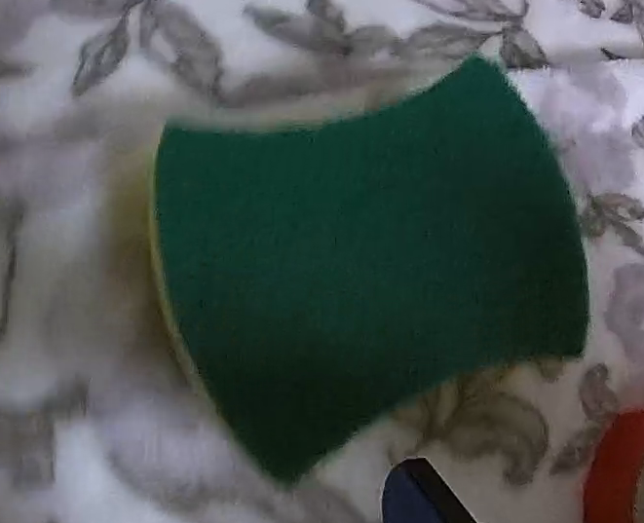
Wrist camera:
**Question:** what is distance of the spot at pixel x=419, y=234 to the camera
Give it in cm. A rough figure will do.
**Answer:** Approximately 13 cm

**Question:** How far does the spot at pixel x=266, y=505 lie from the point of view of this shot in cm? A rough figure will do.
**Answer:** Approximately 13 cm

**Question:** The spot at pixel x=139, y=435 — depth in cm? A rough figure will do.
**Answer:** Approximately 13 cm

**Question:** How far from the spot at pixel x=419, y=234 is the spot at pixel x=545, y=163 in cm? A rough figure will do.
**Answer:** Approximately 4 cm

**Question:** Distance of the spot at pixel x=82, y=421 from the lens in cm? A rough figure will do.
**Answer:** Approximately 13 cm

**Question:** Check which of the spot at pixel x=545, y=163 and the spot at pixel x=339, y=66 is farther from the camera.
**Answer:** The spot at pixel x=339, y=66

